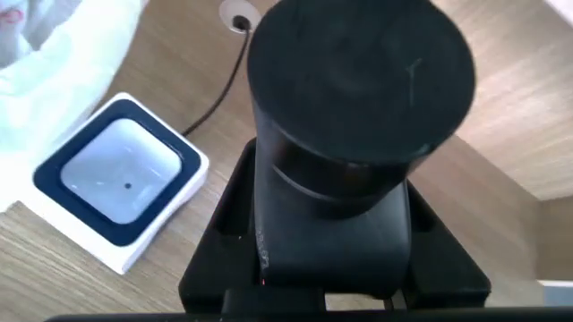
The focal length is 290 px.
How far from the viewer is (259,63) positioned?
4.6cm

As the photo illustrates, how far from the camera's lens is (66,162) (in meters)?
0.21

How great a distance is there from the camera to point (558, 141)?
40.1 cm

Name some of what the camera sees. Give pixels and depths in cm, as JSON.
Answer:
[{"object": "black container", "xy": [359, 80], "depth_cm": 4.4}]

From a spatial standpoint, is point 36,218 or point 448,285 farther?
point 36,218

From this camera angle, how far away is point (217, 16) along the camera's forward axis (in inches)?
15.20

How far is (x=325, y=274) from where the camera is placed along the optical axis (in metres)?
0.07

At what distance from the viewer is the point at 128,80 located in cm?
31.0

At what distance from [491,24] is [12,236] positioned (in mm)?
517

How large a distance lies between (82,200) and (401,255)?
22.7 centimetres

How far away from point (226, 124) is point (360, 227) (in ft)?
0.95

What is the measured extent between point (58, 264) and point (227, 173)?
0.17 metres

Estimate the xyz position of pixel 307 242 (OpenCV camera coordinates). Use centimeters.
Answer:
(0.5, 1.9, 6.8)

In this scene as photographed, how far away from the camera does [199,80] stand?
13.55 inches

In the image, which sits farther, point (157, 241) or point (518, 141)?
point (518, 141)

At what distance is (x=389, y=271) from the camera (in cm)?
7.0

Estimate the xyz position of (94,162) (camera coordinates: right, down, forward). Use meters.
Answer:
(-0.147, 0.002, 0.223)

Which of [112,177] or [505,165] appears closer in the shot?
[112,177]
